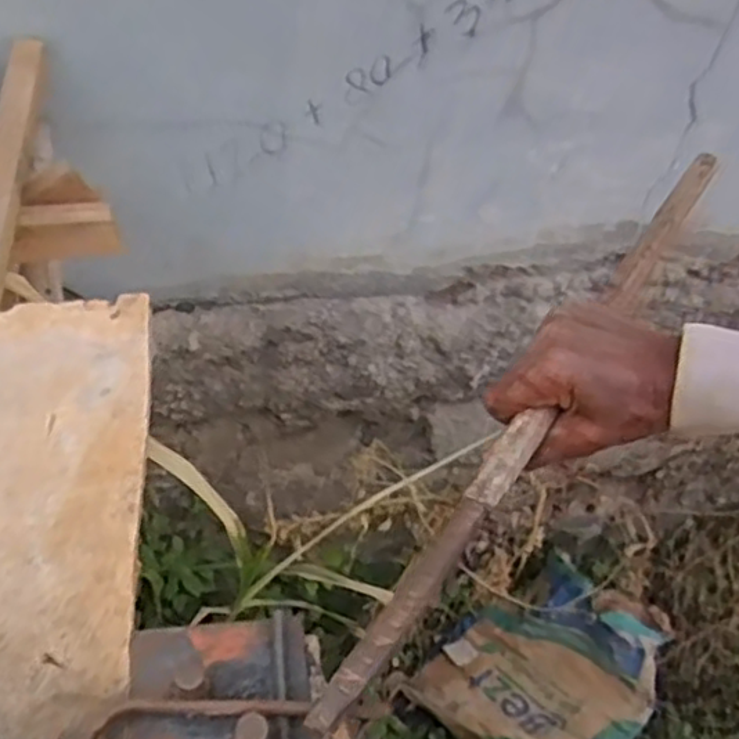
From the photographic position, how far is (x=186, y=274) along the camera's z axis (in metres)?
1.349

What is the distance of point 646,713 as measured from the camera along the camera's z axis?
171.9cm

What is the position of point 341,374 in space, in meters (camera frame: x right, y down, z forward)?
(-0.058, 0.007, 1.502)

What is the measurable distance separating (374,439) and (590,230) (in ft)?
1.806

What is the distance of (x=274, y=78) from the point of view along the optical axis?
1.129 m

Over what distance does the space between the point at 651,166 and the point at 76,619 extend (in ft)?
4.220

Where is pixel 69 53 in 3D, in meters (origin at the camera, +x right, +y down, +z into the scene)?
(-0.390, -0.410, 1.019)

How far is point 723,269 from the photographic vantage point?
173.0cm

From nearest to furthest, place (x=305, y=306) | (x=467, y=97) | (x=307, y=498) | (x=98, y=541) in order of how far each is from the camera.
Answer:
(x=98, y=541)
(x=467, y=97)
(x=305, y=306)
(x=307, y=498)

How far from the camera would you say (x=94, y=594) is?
439 millimetres

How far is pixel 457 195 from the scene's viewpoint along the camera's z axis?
1384 millimetres

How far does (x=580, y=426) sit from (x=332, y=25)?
0.786 m

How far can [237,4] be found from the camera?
40.83 inches

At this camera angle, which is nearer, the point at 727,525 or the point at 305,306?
the point at 305,306

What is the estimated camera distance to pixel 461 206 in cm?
140.8

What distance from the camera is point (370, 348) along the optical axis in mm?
1496

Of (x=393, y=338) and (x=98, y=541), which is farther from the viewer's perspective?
(x=393, y=338)

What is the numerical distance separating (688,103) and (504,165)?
0.313m

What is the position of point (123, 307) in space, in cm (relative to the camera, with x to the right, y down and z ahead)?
(-17.6, -4.4, 56.6)

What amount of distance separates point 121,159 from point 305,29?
1.040 ft

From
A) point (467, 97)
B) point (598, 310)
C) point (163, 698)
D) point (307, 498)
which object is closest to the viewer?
point (163, 698)

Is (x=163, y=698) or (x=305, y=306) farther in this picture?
(x=305, y=306)

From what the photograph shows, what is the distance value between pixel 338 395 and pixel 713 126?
786 millimetres
